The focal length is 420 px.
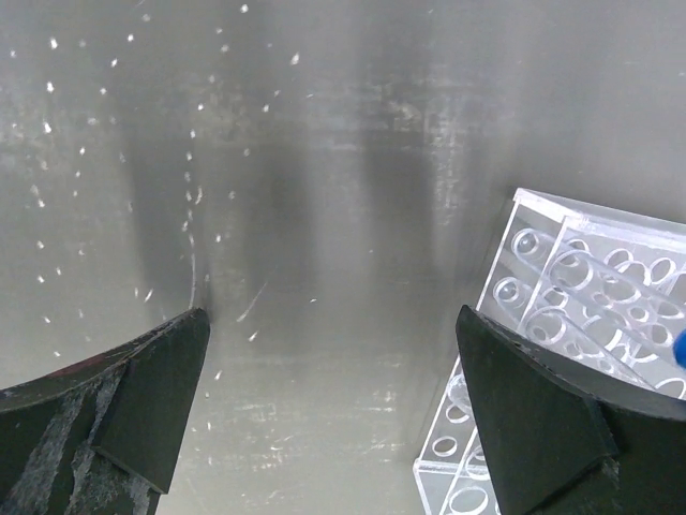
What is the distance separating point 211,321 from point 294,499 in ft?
0.32

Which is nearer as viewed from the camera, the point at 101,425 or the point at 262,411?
the point at 101,425

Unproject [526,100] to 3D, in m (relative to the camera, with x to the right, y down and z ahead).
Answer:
(0.060, -0.053, 0.137)

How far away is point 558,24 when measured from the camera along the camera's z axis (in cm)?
12.9

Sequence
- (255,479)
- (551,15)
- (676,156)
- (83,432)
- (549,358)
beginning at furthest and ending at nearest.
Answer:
(255,479) > (676,156) > (551,15) > (549,358) > (83,432)

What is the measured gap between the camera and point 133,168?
13.2cm

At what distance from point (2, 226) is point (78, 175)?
32 mm

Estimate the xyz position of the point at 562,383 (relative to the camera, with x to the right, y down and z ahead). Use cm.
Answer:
(4.4, 2.5, 8.4)

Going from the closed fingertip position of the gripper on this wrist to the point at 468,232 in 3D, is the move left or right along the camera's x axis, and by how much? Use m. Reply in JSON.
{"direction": "right", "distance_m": 0.049}

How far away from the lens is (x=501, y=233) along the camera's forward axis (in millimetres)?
153

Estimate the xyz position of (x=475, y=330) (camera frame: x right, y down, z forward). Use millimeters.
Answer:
(42, 22, 132)

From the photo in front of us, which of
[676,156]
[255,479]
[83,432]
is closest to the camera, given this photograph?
[83,432]

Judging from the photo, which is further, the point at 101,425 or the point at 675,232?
the point at 675,232

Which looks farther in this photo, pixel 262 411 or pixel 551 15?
pixel 262 411

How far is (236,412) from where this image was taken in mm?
171

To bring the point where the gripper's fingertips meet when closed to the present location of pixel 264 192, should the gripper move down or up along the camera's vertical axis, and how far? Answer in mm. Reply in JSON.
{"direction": "up", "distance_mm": 43}

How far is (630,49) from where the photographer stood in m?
0.13

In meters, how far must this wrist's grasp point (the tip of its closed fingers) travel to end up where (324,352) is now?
0.02

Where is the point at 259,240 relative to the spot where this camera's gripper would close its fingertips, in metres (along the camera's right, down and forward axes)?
(-0.025, -0.027, -0.004)

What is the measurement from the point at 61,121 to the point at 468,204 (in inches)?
5.24

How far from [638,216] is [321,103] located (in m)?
0.12

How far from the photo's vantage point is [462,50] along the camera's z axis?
0.13 metres

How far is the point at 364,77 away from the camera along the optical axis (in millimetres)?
129

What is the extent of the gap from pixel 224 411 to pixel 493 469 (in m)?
0.10

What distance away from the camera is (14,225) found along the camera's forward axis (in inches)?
5.31

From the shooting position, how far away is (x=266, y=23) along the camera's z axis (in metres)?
0.12
